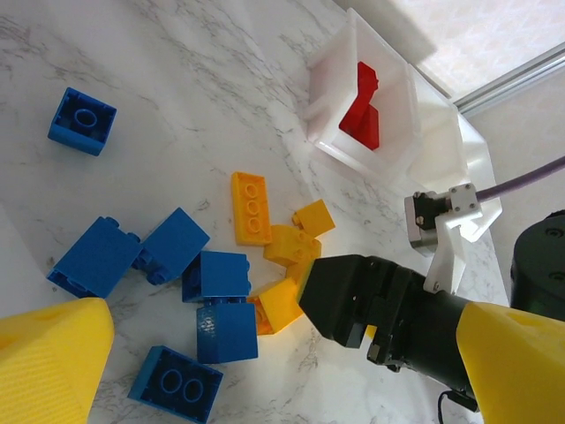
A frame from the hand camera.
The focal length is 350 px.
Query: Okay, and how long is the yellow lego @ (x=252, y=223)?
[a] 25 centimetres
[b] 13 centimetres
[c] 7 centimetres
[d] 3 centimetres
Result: c
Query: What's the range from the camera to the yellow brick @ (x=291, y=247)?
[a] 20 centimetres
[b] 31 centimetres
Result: b
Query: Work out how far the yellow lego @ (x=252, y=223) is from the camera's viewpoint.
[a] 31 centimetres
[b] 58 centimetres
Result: a
